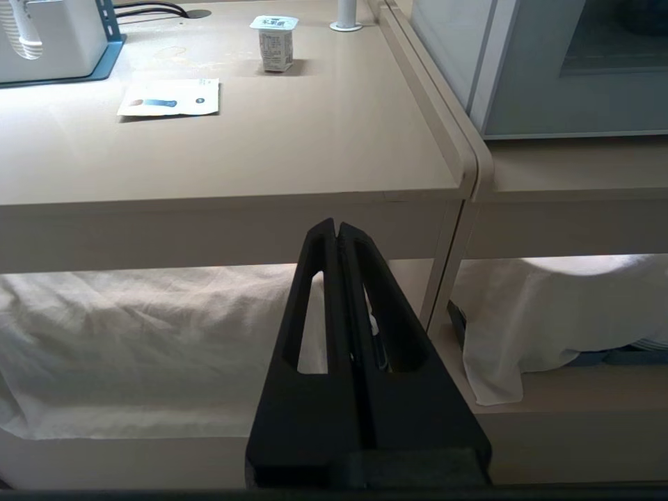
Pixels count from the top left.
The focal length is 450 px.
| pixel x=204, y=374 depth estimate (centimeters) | 77.2 |
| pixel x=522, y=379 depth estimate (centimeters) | 85.8 |
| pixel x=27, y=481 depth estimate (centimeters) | 88.9 |
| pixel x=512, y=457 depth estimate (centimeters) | 97.5 |
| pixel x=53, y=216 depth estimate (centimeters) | 43.0 |
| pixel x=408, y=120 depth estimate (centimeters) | 54.8 |
